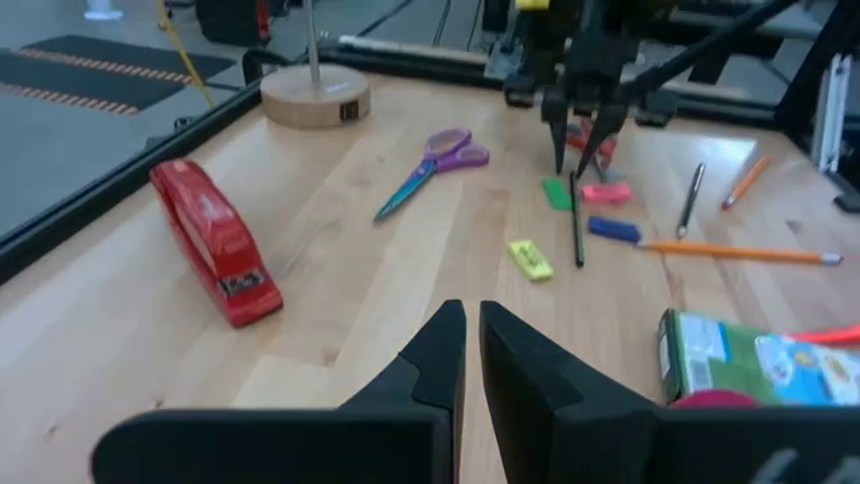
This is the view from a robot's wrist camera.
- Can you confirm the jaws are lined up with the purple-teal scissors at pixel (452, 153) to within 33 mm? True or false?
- True.
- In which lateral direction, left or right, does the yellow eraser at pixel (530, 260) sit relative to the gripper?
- Right.
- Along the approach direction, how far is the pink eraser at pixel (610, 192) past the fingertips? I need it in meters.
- Roughly 0.345 m.
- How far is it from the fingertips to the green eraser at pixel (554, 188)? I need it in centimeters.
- Roughly 37.1 cm.
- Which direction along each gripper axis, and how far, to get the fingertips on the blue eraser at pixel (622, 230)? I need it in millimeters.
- 163 mm to the right / 67 mm down / 284 mm forward.
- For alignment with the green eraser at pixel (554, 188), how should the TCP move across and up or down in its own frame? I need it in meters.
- 0.114 m to the right / 0.043 m down.
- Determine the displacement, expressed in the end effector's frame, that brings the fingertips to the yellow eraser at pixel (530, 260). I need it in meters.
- 0.069 m to the right / 0.078 m down / 0.239 m forward.
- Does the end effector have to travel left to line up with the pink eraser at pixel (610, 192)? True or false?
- False.
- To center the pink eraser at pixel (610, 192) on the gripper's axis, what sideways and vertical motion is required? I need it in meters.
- 0.172 m to the right / 0.046 m down.
